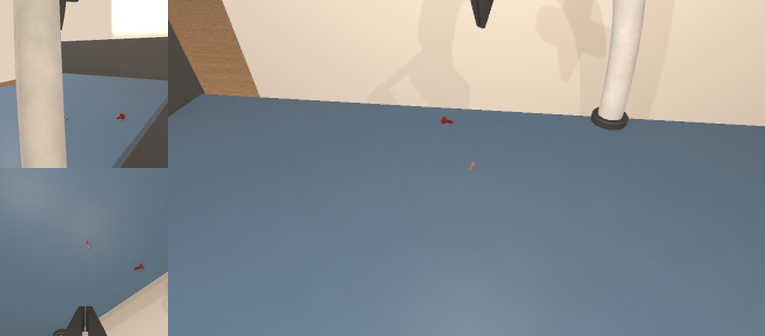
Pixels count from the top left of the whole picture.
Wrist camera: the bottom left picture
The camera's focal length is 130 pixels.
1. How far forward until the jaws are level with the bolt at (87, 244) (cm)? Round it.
29
